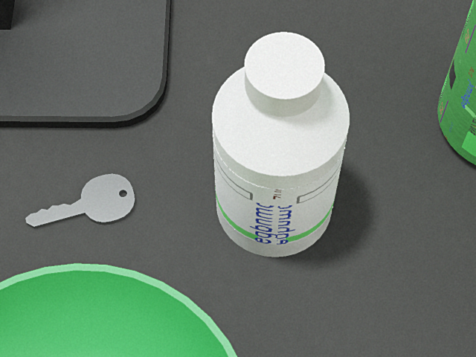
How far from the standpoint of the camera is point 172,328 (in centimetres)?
40.6

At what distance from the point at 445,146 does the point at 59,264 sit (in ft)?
0.649

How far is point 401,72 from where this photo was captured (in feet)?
1.642

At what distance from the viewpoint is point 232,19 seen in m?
0.516

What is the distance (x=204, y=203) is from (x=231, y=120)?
94 mm

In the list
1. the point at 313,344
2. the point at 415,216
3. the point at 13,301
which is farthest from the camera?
the point at 415,216

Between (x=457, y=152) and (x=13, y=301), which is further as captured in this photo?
(x=457, y=152)

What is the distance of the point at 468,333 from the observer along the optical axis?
0.435m

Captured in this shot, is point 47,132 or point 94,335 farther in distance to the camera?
point 47,132

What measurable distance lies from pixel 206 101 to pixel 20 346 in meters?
0.157

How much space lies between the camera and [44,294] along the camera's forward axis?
408mm

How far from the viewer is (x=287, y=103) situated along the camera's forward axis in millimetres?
356

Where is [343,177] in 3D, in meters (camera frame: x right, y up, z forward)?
(0.052, 0.001, 0.472)

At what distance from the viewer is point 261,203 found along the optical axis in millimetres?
404

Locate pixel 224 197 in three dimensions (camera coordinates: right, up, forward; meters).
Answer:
(-0.006, -0.008, 0.425)

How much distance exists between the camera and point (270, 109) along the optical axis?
0.362 meters

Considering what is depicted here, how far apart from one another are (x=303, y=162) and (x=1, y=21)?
7.98 inches
